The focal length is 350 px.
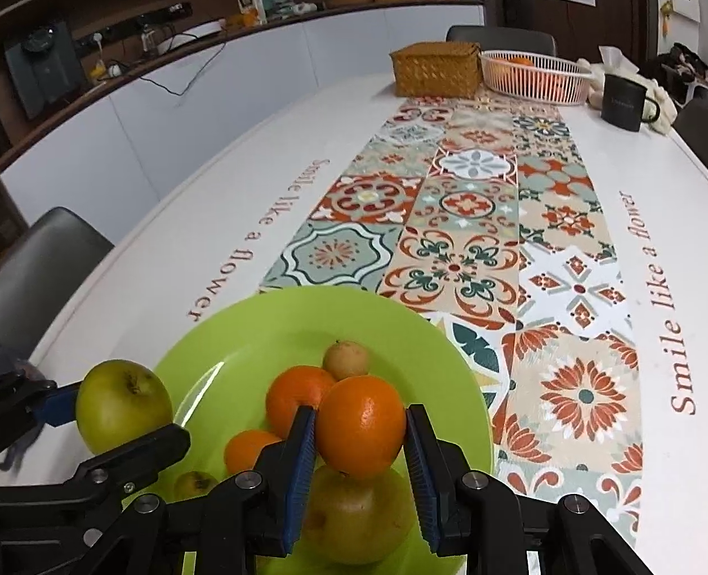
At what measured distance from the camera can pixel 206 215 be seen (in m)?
0.40

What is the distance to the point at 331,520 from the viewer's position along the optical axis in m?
0.10

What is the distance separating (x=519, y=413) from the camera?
166 mm

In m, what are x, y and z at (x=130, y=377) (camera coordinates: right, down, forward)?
(-0.095, 0.036, 0.122)

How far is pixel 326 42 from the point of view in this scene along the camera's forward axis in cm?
146.0

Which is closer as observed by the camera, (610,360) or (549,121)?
(610,360)

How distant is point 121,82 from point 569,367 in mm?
1167

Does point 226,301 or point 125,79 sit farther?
point 125,79

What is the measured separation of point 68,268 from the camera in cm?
37.3

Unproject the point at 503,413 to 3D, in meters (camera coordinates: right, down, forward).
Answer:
(0.082, 0.068, 0.169)

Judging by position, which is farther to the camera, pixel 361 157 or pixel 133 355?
pixel 361 157

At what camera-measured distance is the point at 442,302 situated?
23.0cm

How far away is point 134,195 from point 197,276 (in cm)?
80.2

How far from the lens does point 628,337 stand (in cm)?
18.1

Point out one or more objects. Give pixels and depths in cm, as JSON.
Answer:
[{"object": "orange", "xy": [361, 427], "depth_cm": 9.8}, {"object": "plate", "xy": [243, 340], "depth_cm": 22.1}]

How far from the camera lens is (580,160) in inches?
13.96

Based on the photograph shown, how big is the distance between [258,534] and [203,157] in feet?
4.10

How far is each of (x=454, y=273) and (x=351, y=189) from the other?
0.17 m
